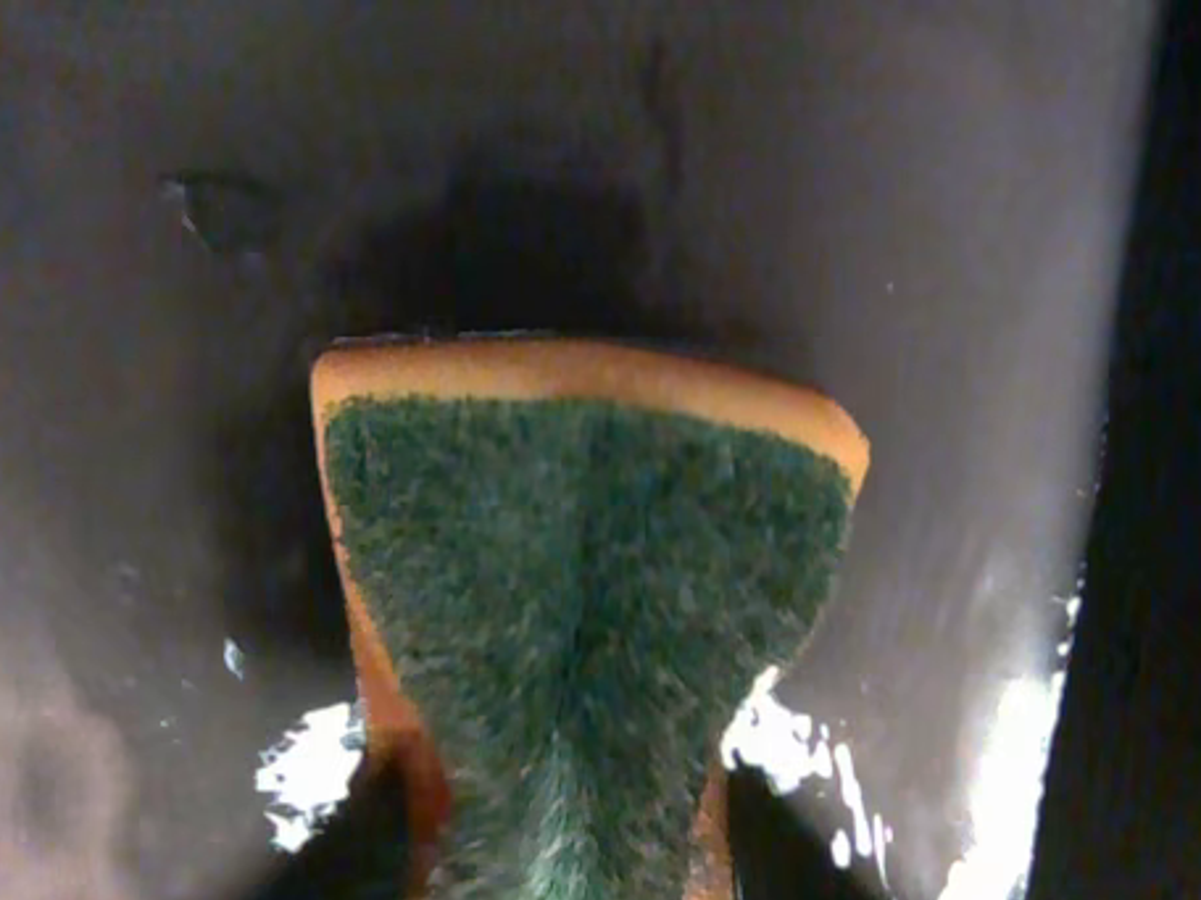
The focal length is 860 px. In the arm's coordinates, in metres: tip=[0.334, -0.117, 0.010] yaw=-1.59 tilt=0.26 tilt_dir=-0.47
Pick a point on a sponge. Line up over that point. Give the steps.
Sponge: pixel (593, 490)
Going straight down, the gripper lands at: (558, 779)
Offset right in the image ≈ 0.002 m
Offset up in the image ≈ 0.034 m
Image right, in the arm's axes = (cos(yaw), sin(yaw)) = (cos(-1.59), sin(-1.59)) = (-0.019, -1.000)
Image up, in the arm's axes = (-sin(yaw), cos(yaw)) = (1.000, -0.019)
Move = offset right × image right + offset up × image up = 0.002 × (-0.019, -1.000) + 0.034 × (1.000, -0.019) = (0.034, -0.003) m
Goal = tip + move = (0.334, -0.117) + (0.034, -0.003) = (0.368, -0.120) m
Distance to move = √(0.034² + (-0.003)²) = 0.034 m
Lined up to begin with (within 0.02 m)? 0.034 ≥ 0.02, so no
